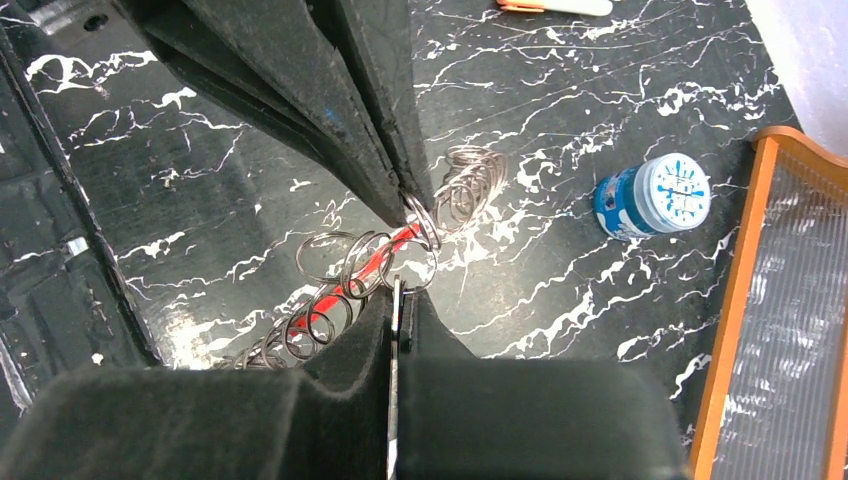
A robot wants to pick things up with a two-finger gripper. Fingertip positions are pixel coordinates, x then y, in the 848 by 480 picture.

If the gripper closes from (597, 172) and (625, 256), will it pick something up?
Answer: No

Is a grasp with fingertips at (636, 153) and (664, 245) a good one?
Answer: Yes

